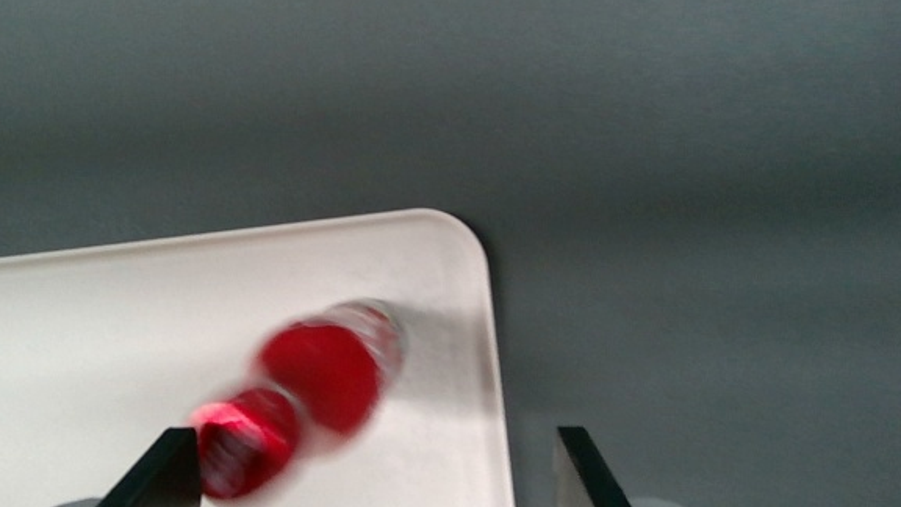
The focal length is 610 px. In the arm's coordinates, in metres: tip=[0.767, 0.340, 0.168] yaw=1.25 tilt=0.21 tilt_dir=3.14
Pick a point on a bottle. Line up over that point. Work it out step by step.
Bottle: pixel (321, 376)
Spot straight below the gripper: (414, 354)
Gap right in the picture ≈ -0.021 m
Gap up in the picture ≈ 0.010 m (measured parallel to the ground, though from here the point appears below the landing spot)
Picture right, in the arm's axes = (cos(yaw), sin(yaw)) = (cos(1.25), sin(1.25)) = (0.315, 0.949)
Picture up, in the arm's axes = (-sin(yaw), cos(yaw)) = (-0.949, 0.315)
Move = gap right × picture right + gap up × picture up = -0.021 × (0.315, 0.949) + 0.010 × (-0.949, 0.315) = (-0.016, -0.017) m
Goal = tip + move = (0.767, 0.340) + (-0.016, -0.017) = (0.751, 0.323) m
Distance to move = √((-0.016)² + (-0.017)²) = 0.023 m
Lined up before moving (within 0.02 m)? 0.023 ≥ 0.02, so no
